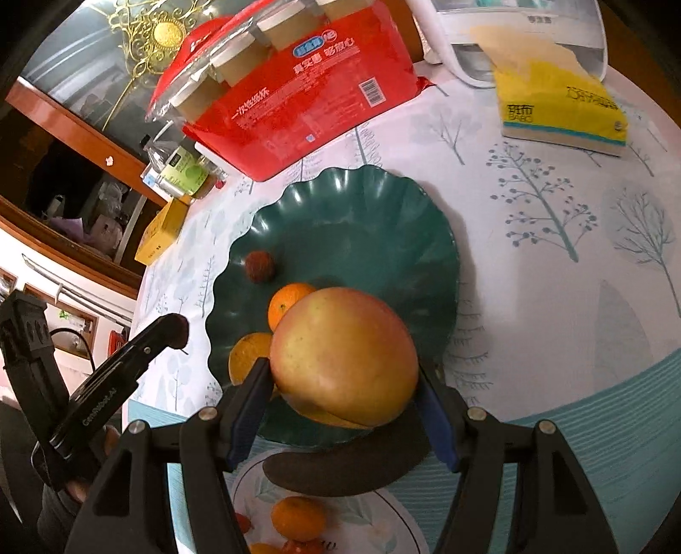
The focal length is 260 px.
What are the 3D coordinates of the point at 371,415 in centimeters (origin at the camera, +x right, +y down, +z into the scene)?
(1.1, 4.6, 8.9)

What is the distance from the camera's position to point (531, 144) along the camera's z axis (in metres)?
0.163

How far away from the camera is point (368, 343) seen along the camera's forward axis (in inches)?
3.60

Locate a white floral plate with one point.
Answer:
[353, 523]

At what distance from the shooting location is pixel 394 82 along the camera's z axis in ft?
0.774

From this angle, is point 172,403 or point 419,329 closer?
point 419,329

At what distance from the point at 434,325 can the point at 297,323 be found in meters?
0.084

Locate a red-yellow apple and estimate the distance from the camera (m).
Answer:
[345,355], 0.090 m

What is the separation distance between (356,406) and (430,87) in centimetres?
38.2

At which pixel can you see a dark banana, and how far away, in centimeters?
(341,468), 13.0 centimeters

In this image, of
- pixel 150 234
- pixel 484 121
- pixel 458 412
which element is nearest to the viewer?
pixel 458 412

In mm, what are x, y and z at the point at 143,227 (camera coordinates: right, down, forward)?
(-1143, -377, 1146)

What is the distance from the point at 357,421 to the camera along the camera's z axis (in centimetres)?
9.0

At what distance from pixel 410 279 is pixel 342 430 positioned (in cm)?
10.9

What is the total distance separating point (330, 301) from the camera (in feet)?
0.333

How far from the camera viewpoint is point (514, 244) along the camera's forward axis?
0.495ft

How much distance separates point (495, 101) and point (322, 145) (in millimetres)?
231

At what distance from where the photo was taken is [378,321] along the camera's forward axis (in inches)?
3.85

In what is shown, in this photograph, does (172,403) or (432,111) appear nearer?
(432,111)

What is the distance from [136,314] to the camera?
19.17 inches
